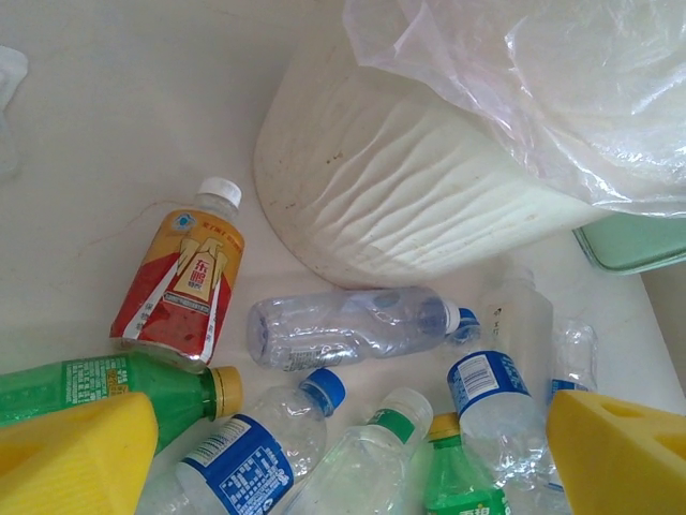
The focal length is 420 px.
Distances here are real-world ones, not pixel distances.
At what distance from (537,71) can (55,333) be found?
0.951 feet

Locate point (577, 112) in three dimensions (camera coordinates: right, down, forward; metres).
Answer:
(0.084, -0.052, 0.150)

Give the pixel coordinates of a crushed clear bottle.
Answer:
[348, 327]

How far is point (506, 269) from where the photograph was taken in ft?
1.616

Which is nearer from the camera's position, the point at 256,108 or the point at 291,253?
the point at 291,253

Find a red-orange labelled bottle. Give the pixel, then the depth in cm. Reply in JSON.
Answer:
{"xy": [182, 279], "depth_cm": 24.9}

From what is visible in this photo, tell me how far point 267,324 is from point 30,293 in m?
0.146

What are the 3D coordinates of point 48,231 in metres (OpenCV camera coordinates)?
(-0.193, -0.017, 0.273)

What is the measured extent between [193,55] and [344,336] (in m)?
0.287

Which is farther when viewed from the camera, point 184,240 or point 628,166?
point 184,240

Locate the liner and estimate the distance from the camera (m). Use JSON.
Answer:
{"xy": [515, 86], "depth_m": 0.148}

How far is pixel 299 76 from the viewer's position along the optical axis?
269 mm

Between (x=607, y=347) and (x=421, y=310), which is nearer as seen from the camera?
(x=421, y=310)

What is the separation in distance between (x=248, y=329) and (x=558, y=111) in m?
0.235

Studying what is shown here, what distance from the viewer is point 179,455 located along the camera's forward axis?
0.853 feet

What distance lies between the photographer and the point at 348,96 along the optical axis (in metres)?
0.225

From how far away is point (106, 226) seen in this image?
0.292m

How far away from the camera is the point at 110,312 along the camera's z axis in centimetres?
27.5

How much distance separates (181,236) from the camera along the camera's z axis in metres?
0.262

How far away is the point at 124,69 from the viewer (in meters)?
0.341
